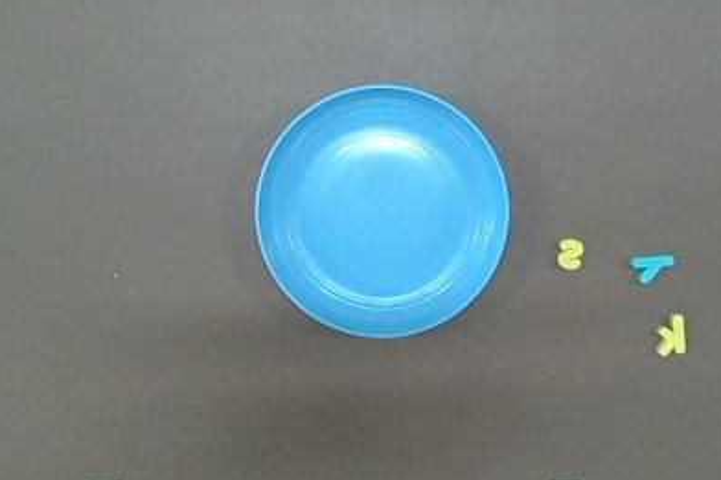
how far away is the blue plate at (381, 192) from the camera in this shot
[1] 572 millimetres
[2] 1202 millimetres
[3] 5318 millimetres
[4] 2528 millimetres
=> 1
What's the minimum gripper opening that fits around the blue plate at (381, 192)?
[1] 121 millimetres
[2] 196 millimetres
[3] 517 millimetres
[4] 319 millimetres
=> 2
